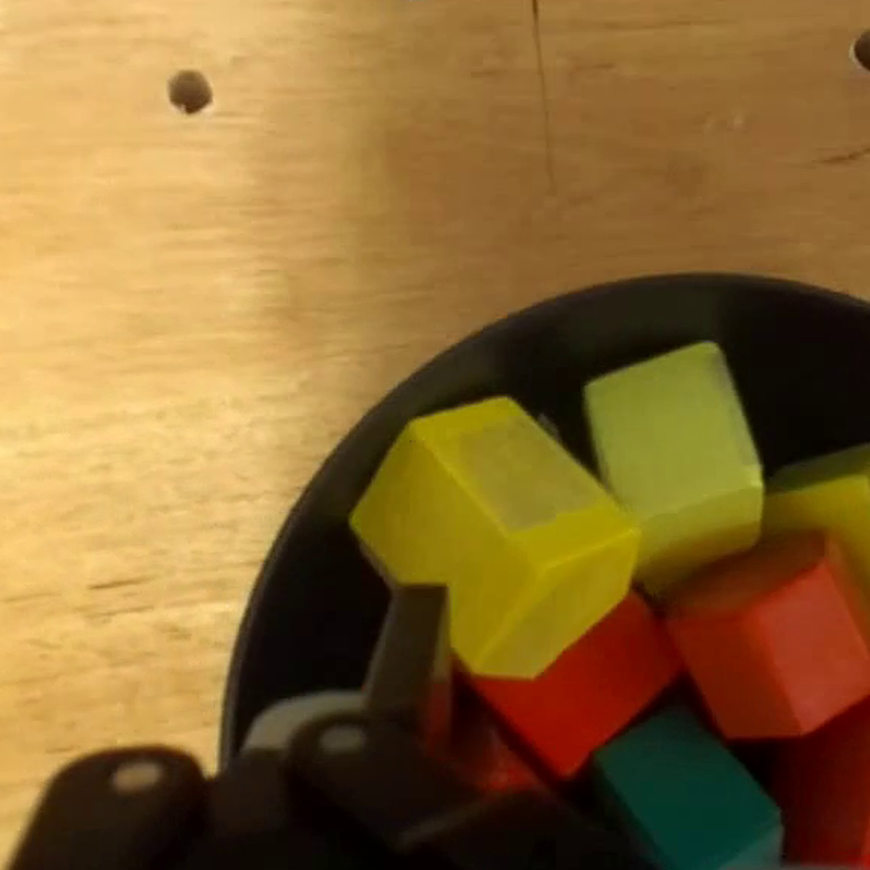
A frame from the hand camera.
How much is the width of the red block located at (770, 622)? -> The red block located at (770, 622) measures 1.4 in across.
Give an estimate of the distance between the green block located at (695, 809) and the red block located at (770, 622). -> As the crow flies, the green block located at (695, 809) to the red block located at (770, 622) is 1.6 in.
Work out how far the red block located at (770, 622) is from the camera's viewpoint. -> The red block located at (770, 622) is at a depth of 7.9 in.
